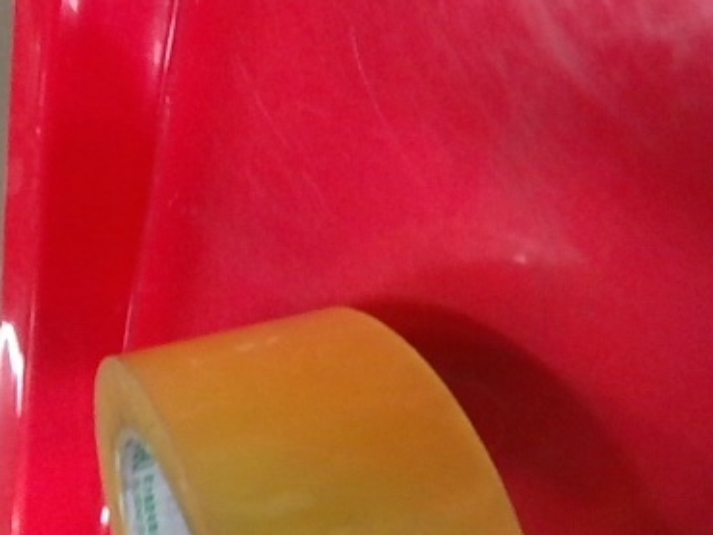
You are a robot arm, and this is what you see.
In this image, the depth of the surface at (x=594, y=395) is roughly 6.1 inches.
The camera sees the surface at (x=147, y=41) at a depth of 7.4 inches.
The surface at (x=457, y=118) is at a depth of 6.1 inches.
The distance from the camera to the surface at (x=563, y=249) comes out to 5.9 inches.
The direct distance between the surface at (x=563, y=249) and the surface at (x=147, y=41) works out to 4.5 inches.
